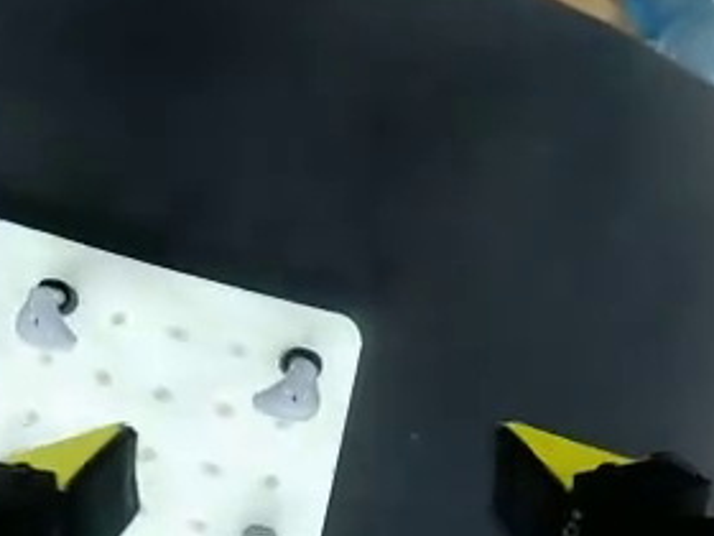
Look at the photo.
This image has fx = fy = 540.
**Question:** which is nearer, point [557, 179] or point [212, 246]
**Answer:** point [212, 246]

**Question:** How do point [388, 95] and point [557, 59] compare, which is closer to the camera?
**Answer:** point [388, 95]

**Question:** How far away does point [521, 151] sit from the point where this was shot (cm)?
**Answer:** 22.3 centimeters

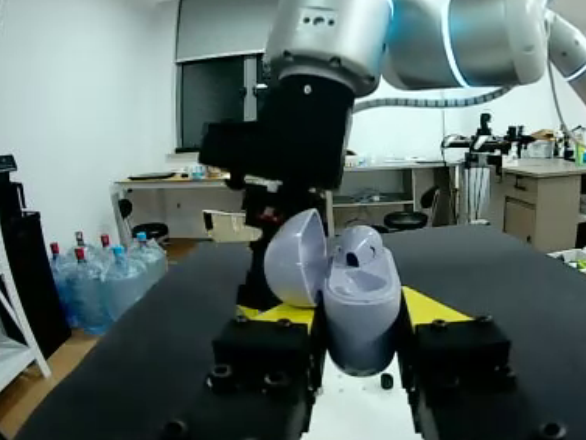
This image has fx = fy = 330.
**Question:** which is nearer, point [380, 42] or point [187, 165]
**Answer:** point [380, 42]

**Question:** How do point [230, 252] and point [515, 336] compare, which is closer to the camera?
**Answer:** point [515, 336]

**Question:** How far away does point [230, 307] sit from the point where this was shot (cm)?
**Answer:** 44.2 centimeters

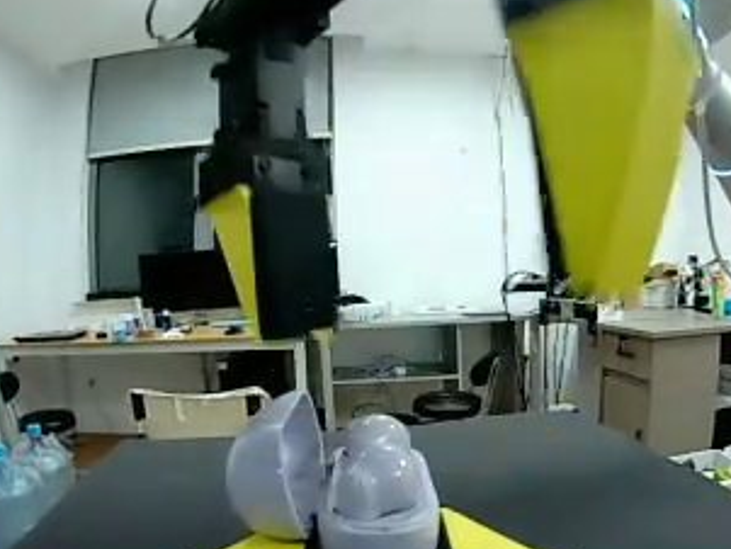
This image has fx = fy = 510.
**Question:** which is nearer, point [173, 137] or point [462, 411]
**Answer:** point [462, 411]

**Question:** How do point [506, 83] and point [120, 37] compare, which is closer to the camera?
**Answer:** point [120, 37]

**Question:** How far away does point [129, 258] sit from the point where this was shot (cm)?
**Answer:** 290.4 centimeters

